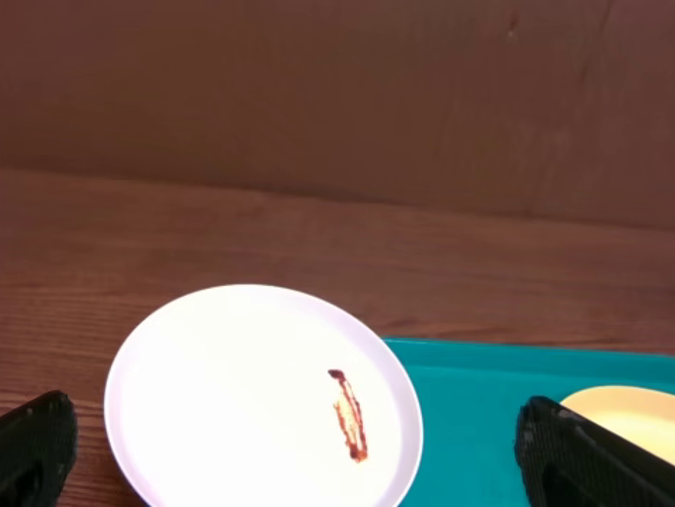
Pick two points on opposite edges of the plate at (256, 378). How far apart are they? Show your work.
Real size ≈ 18.4 cm
Opposite edges: (106, 395), (415, 395)
Size in pixels = 415 - 106 = 309 px
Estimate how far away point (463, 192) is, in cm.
61.0
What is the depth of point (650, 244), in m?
0.578
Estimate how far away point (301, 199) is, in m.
0.610
